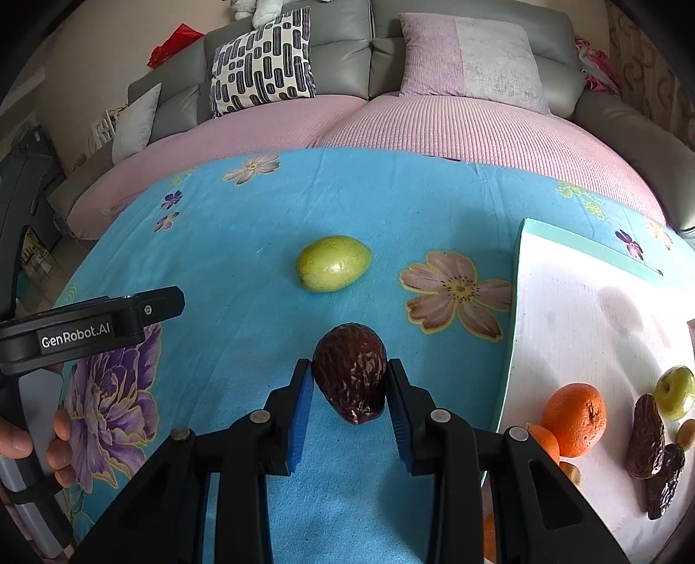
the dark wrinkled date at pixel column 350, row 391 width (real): 31mm
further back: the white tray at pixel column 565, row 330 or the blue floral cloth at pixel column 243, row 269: the blue floral cloth
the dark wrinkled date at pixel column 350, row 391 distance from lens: 103mm
